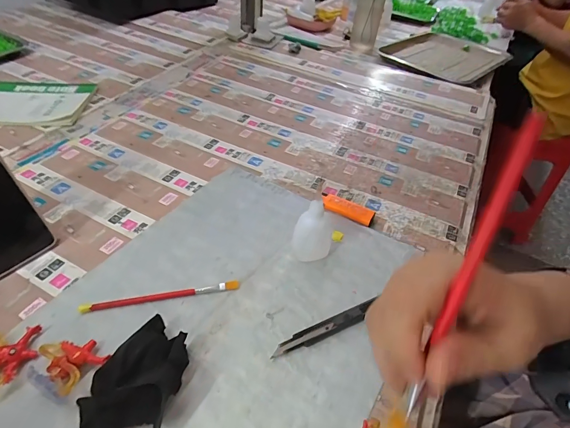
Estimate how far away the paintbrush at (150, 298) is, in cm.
35.1
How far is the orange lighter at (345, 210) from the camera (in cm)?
45.6
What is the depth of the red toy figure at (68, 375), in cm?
28.8
